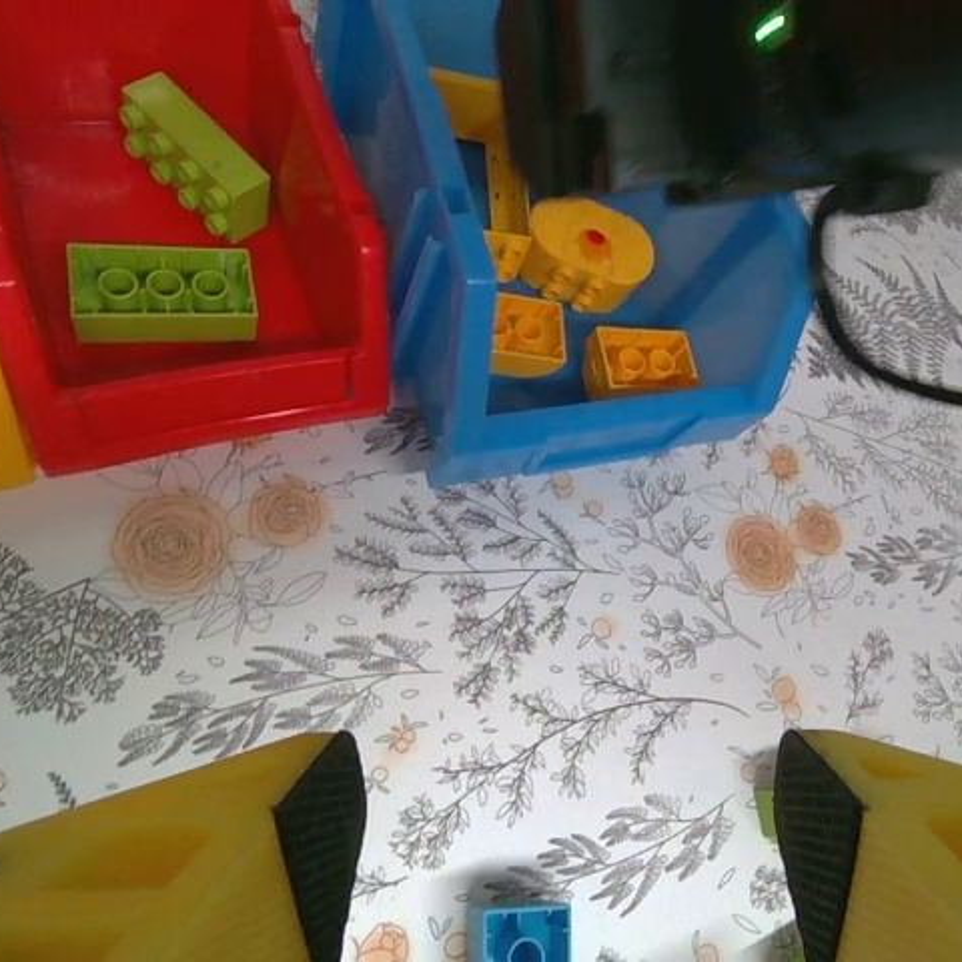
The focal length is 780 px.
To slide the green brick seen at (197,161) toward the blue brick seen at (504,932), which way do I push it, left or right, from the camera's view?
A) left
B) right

B

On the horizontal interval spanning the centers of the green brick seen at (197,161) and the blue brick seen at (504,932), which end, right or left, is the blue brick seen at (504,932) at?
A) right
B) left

A

